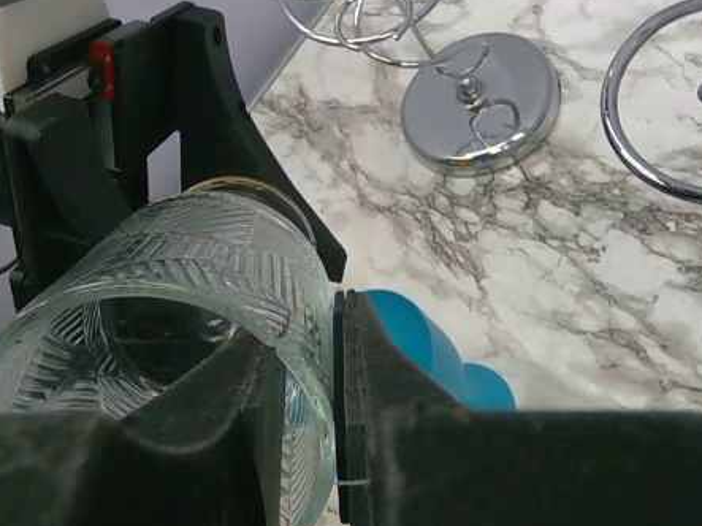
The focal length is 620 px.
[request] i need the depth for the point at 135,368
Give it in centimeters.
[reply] roughly 16.5 centimeters
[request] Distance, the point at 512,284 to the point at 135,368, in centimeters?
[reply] roughly 38.0 centimeters
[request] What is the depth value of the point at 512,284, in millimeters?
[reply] roughly 497 millimeters
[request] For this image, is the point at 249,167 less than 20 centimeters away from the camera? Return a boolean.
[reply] false
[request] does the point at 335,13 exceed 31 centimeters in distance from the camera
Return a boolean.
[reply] true
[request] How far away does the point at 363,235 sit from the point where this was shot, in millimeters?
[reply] roughly 582 millimeters
